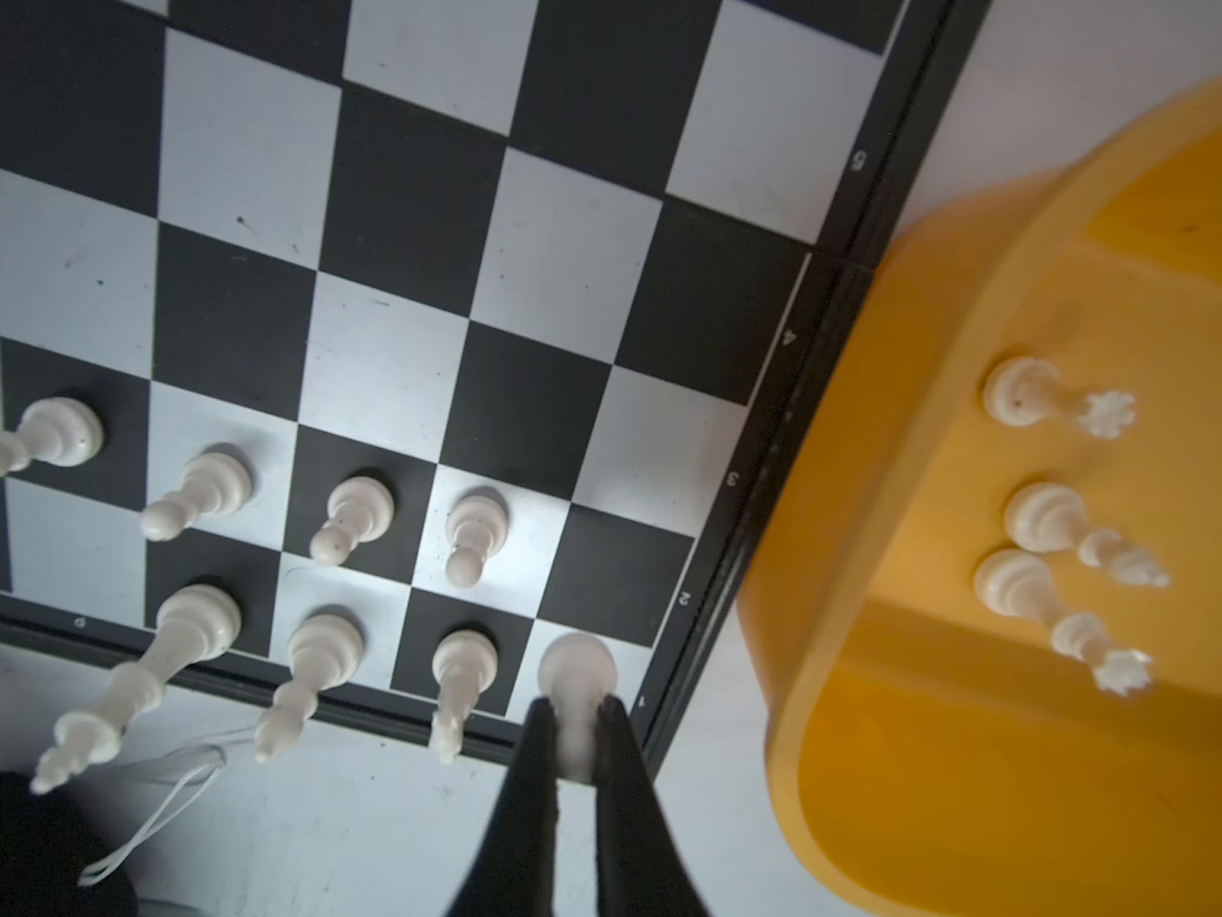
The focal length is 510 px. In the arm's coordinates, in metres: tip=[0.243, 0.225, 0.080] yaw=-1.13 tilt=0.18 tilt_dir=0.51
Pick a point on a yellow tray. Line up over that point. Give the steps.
Yellow tray: at (974, 788)
Going straight down, the gripper lands at: (565, 680)
Gap right in the picture ≈ 0.120 m
Gap up in the picture ≈ -0.060 m
Picture right, in the arm's axes = (cos(yaw), sin(yaw)) = (cos(-1.13), sin(-1.13)) = (0.427, -0.904)
Picture up, in the arm's axes = (-sin(yaw), cos(yaw)) = (0.904, 0.427)
Move = gap right × picture right + gap up × picture up = 0.120 × (0.427, -0.904) + (-0.060) × (0.904, 0.427) = (-0.003, -0.134) m
Target = tip + move = (0.243, 0.225) + (-0.003, -0.134) = (0.240, 0.091) m
Length of the move = √((-0.003)² + (-0.134)²) = 0.134 m
Lined up before the move (within 0.02 m)? 0.134 ≥ 0.02, so no
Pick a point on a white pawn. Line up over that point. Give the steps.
White pawn: at (216, 488)
Going straight down, the gripper lands at: (565, 680)
Gap right in the picture ≈ -0.085 m
Gap up in the picture ≈ 0.028 m
Picture right, in the arm's axes = (cos(yaw), sin(yaw)) = (cos(-1.13), sin(-1.13)) = (0.427, -0.904)
Picture up, in the arm's axes = (-sin(yaw), cos(yaw)) = (0.904, 0.427)
Move = gap right × picture right + gap up × picture up = -0.085 × (0.427, -0.904) + 0.028 × (0.904, 0.427) = (-0.011, 0.089) m
Target = tip + move = (0.243, 0.225) + (-0.011, 0.089) = (0.232, 0.314) m
Length of the move = √((-0.011)² + 0.089²) = 0.090 m
Lined up before the move (within 0.02 m)? 0.090 ≥ 0.02, so no
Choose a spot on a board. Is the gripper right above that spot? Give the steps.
Board: at (450, 250)
Going straight down, the gripper lands at: (565, 680)
Gap right in the picture ≈ -0.026 m
Gap up in the picture ≈ 0.080 m
Picture right, in the arm's axes = (cos(yaw), sin(yaw)) = (cos(-1.13), sin(-1.13)) = (0.427, -0.904)
Picture up, in the arm's axes = (-sin(yaw), cos(yaw)) = (0.904, 0.427)
Move = gap right × picture right + gap up × picture up = -0.026 × (0.427, -0.904) + 0.080 × (0.904, 0.427) = (0.061, 0.058) m
Target = tip + move = (0.243, 0.225) + (0.061, 0.058) = (0.304, 0.283) m
Length of the move = √(0.061² + 0.058²) = 0.084 m
Lined up (within 0.02 m)? 0.084 ≥ 0.02, so no
